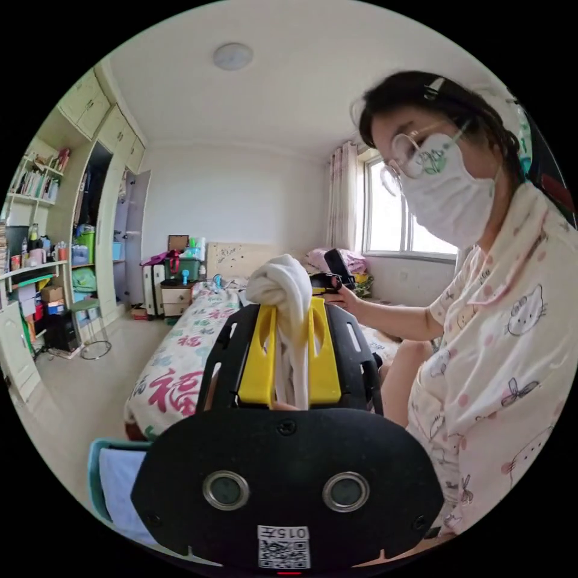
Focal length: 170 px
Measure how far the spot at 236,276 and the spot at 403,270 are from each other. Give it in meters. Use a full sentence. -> The spot at 236,276 and the spot at 403,270 sit about 2.80 m from each other.
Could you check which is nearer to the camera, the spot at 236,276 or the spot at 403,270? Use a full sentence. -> For the spot at 236,276 versus the spot at 403,270, closer to the camera is the spot at 403,270.
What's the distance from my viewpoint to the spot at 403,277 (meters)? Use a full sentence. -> From the lens, the spot at 403,277 is about 2.01 m away.
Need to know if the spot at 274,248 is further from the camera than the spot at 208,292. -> Yes
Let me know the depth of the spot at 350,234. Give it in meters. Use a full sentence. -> Seen from the camera, the spot at 350,234 lies at a depth of 2.77 m.
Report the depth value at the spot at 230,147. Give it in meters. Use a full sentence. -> From the viewpoint of this photo, the spot at 230,147 is 2.53 m away.
